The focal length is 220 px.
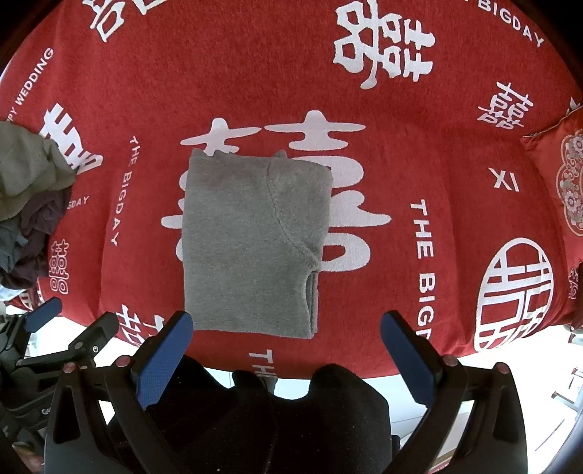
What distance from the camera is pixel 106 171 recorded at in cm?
49.0

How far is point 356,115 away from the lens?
1.284 ft

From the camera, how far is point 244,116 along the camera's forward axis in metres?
0.421

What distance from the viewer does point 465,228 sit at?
324 mm

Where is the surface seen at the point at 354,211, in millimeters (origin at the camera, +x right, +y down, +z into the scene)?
(112, -59, 360)

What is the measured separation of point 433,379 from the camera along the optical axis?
6.4 centimetres

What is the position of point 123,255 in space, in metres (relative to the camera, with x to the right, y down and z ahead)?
(-0.388, 0.018, 0.429)

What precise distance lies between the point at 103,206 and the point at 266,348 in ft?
1.915

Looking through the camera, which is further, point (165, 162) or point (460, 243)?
point (165, 162)

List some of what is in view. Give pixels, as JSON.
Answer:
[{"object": "red patterned cushion", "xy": [561, 182]}]

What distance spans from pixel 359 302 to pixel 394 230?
13.3 cm

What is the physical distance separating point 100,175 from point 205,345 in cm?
60.6

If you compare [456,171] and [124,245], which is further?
[124,245]

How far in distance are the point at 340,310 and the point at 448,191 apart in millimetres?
307

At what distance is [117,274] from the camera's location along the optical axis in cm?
42.4

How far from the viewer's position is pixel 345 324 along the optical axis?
32.8 centimetres

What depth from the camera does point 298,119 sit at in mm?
408

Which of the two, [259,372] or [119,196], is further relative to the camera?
[119,196]
